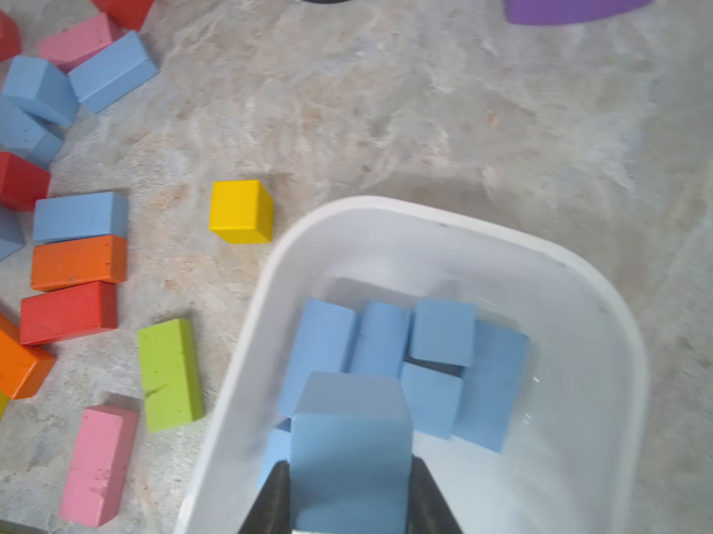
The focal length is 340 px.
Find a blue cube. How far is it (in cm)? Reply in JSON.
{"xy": [352, 422], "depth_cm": 8.3}
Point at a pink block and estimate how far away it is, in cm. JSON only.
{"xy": [106, 435], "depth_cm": 21.7}
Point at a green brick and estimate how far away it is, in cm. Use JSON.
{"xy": [168, 352], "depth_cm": 22.2}
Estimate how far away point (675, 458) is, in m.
0.185
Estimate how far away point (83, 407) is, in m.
0.238
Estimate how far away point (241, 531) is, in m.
0.066
